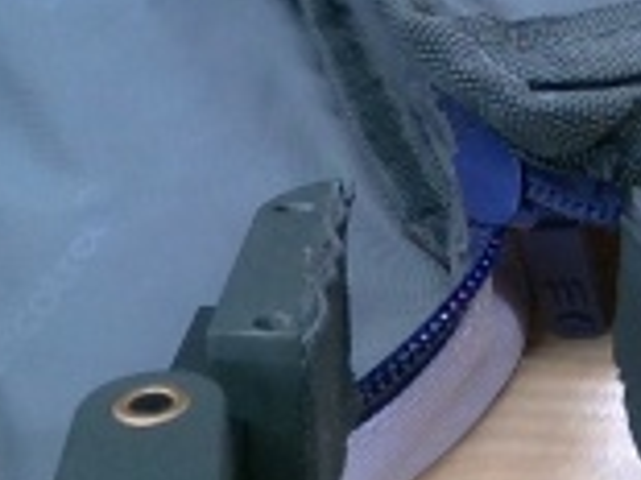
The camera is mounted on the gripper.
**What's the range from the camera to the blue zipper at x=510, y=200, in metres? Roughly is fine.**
0.10 m or so.

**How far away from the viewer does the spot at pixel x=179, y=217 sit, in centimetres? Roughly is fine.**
I'd say 18 cm.

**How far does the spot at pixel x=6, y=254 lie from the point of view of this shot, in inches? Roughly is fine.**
The depth is 7 in.

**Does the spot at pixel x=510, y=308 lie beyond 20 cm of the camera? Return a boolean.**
False

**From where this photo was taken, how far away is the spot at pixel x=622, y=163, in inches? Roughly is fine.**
4 in from the camera.

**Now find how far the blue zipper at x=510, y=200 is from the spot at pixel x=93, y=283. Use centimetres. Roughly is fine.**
10 cm

